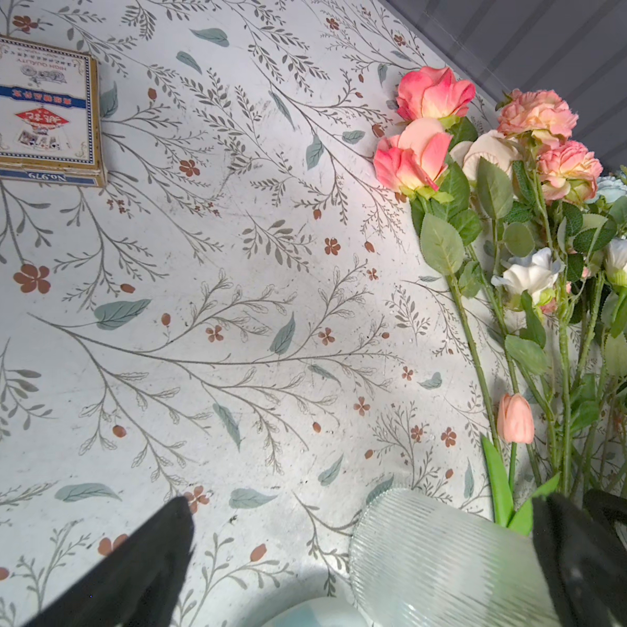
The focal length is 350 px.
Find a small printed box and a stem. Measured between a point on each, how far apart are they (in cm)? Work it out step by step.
Small printed box: pixel (38, 118), depth ≈ 22.5 cm
Stem: pixel (453, 281), depth ≈ 35.5 cm
Gap in the image plane ≈ 31.1 cm
Depth gap = 35.5 - 22.5 = 13.0 cm
Total distance = √(gap in the image plane² + depth gap²) = √(31.1² + 13.0²) = 33.7 cm
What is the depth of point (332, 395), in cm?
28.7
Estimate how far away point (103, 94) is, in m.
0.26
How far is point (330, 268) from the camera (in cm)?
31.5
